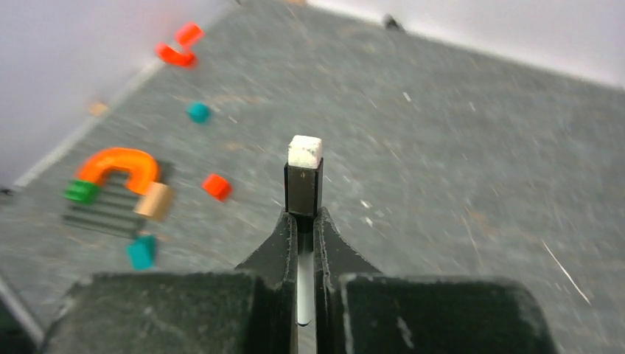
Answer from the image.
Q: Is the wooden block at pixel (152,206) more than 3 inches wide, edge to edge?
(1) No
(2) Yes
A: 1
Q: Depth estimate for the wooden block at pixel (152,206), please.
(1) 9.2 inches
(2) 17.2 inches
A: 2
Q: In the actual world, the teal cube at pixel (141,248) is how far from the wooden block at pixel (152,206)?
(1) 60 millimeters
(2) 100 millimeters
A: 1
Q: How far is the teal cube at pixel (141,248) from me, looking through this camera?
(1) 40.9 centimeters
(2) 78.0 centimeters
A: 1
